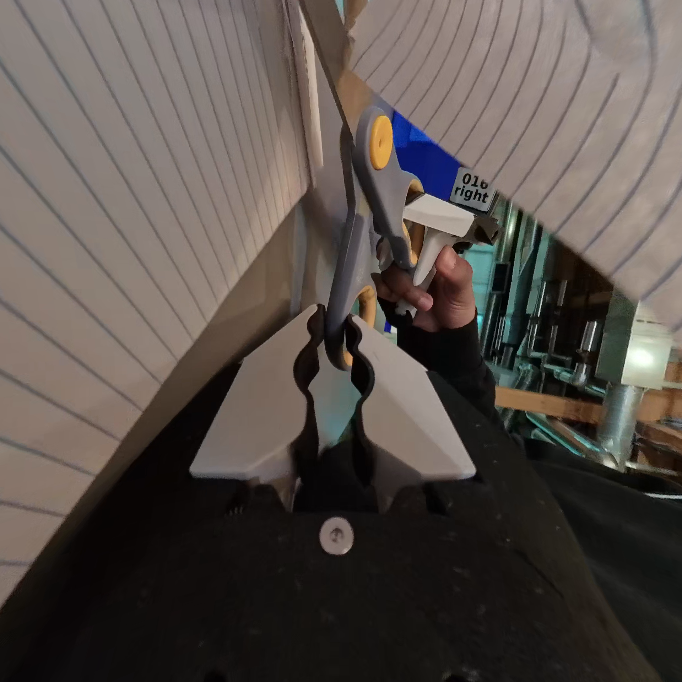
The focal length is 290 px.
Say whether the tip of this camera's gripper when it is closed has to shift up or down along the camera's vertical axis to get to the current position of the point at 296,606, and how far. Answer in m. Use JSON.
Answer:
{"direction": "down", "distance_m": 0.054}

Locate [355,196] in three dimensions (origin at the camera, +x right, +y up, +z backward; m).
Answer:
(0.006, 0.063, -0.125)

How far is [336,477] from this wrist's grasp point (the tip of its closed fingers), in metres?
0.141

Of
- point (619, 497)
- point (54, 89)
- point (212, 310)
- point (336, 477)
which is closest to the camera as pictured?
point (54, 89)

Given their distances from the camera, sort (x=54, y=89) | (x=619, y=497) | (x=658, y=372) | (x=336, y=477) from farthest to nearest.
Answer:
1. (x=658, y=372)
2. (x=619, y=497)
3. (x=336, y=477)
4. (x=54, y=89)

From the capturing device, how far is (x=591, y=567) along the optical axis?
0.635 ft

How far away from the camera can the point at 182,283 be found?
2.62 inches

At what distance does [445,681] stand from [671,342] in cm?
316.8

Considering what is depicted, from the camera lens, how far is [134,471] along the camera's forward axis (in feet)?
0.210

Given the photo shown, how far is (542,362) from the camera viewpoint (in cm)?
382.6

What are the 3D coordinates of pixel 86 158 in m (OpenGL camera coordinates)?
(-0.039, 0.028, -0.044)

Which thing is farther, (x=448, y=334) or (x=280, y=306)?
(x=448, y=334)

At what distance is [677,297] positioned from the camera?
78 millimetres

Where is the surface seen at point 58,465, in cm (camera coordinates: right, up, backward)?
(-4.8, -2.1, -4.9)

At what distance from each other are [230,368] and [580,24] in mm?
123

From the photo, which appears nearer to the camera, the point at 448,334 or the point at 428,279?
the point at 428,279

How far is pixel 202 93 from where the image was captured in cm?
6.5

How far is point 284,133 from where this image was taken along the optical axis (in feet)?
0.349

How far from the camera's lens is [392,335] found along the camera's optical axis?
1.210 metres

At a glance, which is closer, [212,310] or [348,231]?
[212,310]

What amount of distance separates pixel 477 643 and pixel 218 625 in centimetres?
3.6

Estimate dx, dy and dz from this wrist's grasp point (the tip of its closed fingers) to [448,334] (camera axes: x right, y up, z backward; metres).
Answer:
(0.114, -0.007, -0.150)

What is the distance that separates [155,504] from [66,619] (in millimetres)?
18

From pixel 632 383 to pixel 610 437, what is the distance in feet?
1.571

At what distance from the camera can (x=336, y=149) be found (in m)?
0.167

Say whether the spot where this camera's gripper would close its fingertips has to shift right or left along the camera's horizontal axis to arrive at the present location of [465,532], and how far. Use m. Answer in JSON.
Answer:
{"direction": "right", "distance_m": 0.022}

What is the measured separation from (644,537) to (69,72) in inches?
14.24
